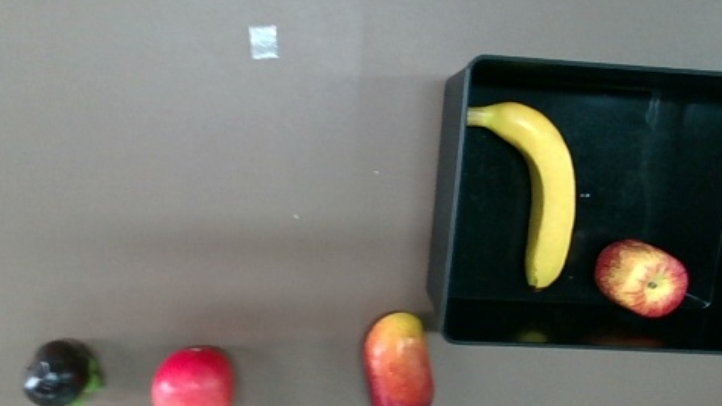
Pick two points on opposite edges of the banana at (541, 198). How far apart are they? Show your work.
True size: about 16.2 cm
Edge pixels: (505, 103), (565, 261)
Size in pixels = sqrt((565 - 505)^2 + (261 - 103)^2) = 169 px
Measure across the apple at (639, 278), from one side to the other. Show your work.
True size: about 6.2 cm
Edge pixels: (625, 308), (656, 247)
Size in pixels = sqrt((656 - 625)^2 + (308 - 247)^2) = 68 px
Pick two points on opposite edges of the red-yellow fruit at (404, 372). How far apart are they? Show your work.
True size: about 6.0 cm
Edge pixels: (368, 378), (430, 368)
Size in pixels = sqrt((430 - 368)^2 + (378 - 368)^2) = 63 px
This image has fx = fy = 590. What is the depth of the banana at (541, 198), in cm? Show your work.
Distance from the camera = focal length * true size / size in pixels = 590 * 16.2 / 169 = 56.6 cm
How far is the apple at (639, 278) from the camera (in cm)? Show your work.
Distance from the camera = focal length * true size / size in pixels = 590 * 6.2 / 68 = 53.8 cm
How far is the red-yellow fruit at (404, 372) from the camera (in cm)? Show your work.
Distance from the camera = focal length * true size / size in pixels = 590 * 6.0 / 63 = 56.2 cm
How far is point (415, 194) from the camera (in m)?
0.582
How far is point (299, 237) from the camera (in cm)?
58.3
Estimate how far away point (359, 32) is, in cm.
55.5
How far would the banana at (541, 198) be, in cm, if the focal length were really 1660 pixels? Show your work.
Distance from the camera = focal length * true size / size in pixels = 1660 * 16.2 / 169 = 159.1 cm
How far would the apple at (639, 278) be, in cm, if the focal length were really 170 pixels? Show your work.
Distance from the camera = focal length * true size / size in pixels = 170 * 6.2 / 68 = 15.5 cm
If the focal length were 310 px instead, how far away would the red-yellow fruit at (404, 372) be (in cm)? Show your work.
Distance from the camera = focal length * true size / size in pixels = 310 * 6.0 / 63 = 29.5 cm
